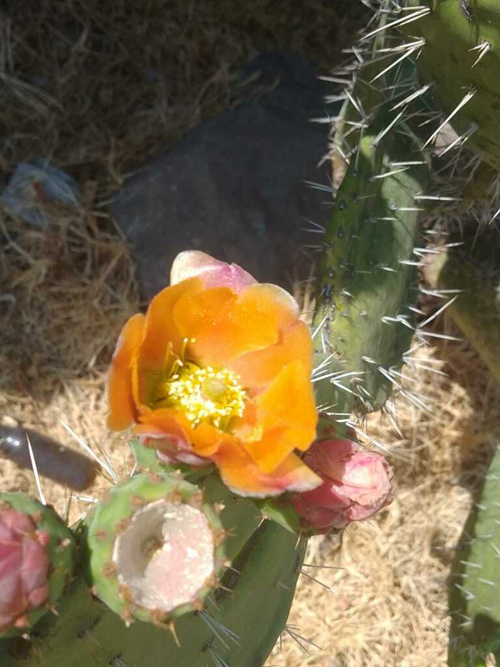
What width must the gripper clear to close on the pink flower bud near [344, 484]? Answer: about 27mm
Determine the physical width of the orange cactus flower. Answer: about 63mm
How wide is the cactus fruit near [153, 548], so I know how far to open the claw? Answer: about 38mm
